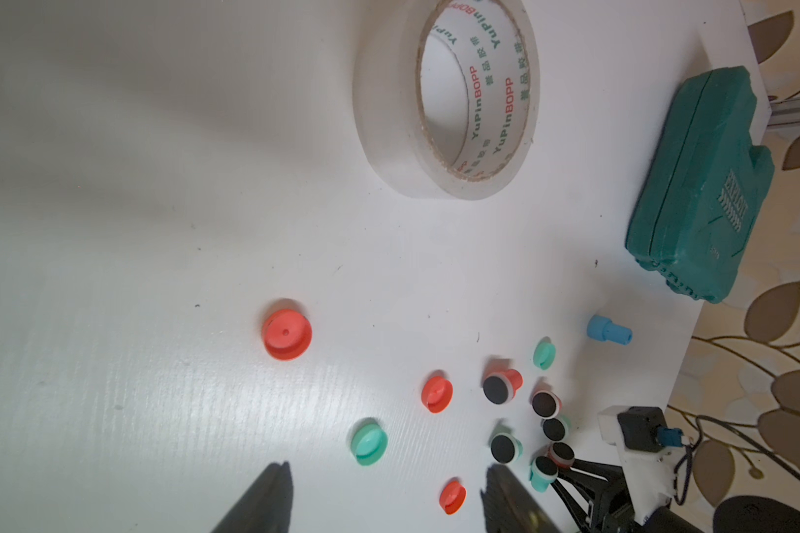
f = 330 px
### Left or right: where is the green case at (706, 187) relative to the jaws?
right

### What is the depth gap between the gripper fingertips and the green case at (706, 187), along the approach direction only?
285 mm

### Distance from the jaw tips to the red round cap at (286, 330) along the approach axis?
93 mm

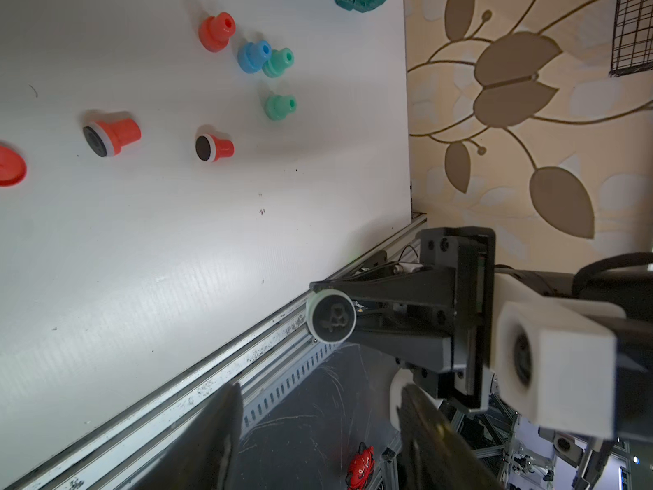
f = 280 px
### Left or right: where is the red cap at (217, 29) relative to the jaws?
left

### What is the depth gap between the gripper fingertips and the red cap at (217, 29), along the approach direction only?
262 mm

